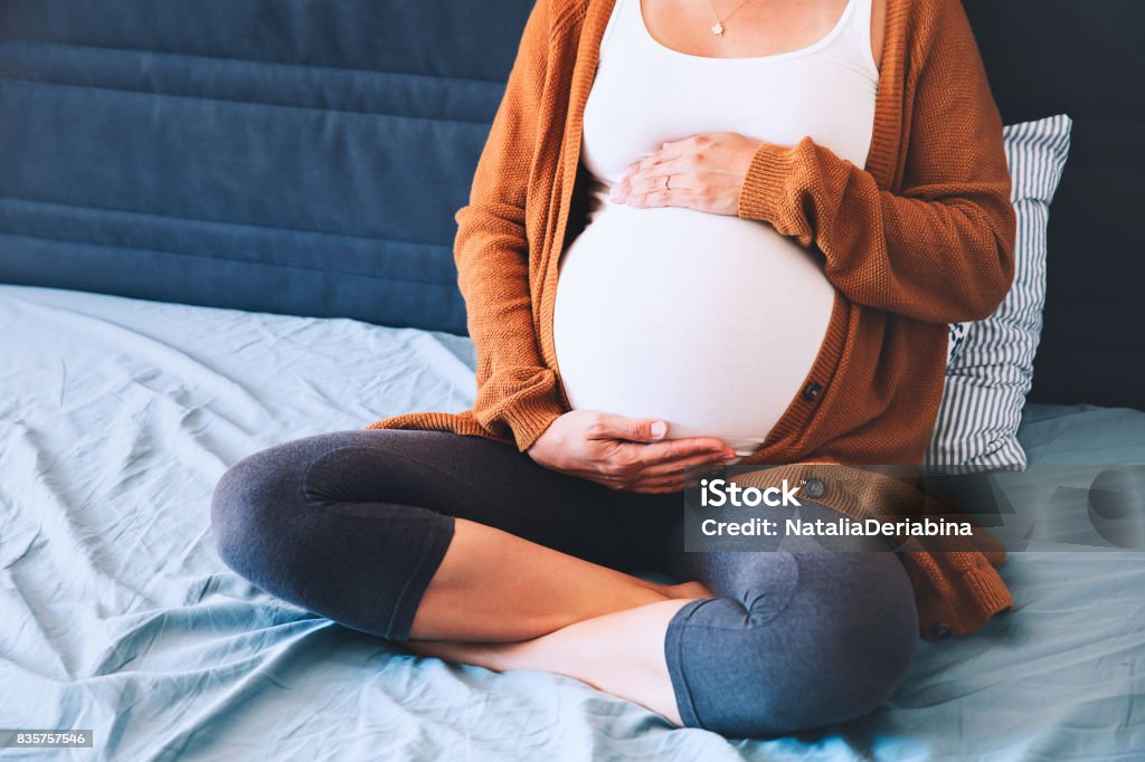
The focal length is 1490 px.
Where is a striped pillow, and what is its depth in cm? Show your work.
Pixel: (1010, 327)
Edges: (968, 468), (1051, 117)
Size in pixels = √((1051 − 968)² + (468 − 117)²) = 361 px
Physical size ≈ 40.0 cm
Depth = focal length × physical size ÷ size in pixels = 1490 × 40.0 ÷ 361 = 165.1 cm
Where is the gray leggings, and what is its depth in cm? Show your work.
Pixel: (716, 647)
Edges: (224, 480), (910, 653)
Size in pixels = √((910 − 224)² + (653 − 480)²) = 707 px
Physical size ≈ 62.0 cm
Depth = focal length × physical size ÷ size in pixels = 1490 × 62.0 ÷ 707 = 130.7 cm
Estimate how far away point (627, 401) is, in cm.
138.3
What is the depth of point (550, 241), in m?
1.500
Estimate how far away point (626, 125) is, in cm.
146.7
